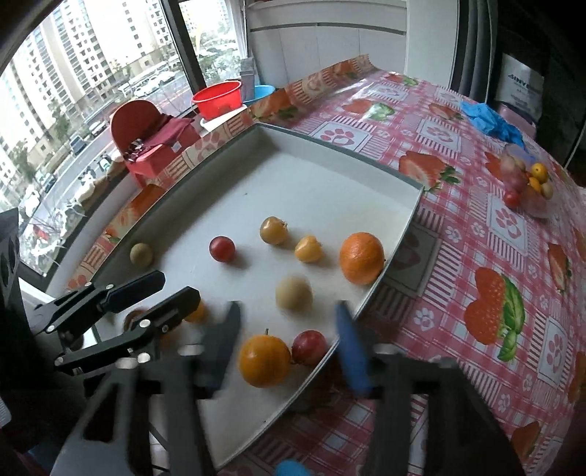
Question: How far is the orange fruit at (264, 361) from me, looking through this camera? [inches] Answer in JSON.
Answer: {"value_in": 4.7}

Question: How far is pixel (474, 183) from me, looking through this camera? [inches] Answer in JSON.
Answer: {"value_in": 8.1}

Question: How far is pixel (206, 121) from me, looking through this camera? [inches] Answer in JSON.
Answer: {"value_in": 46.5}

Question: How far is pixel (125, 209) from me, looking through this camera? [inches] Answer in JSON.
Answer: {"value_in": 7.9}

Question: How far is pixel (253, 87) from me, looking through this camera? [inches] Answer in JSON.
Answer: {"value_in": 50.4}

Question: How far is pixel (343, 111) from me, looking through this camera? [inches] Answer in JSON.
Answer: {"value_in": 12.1}

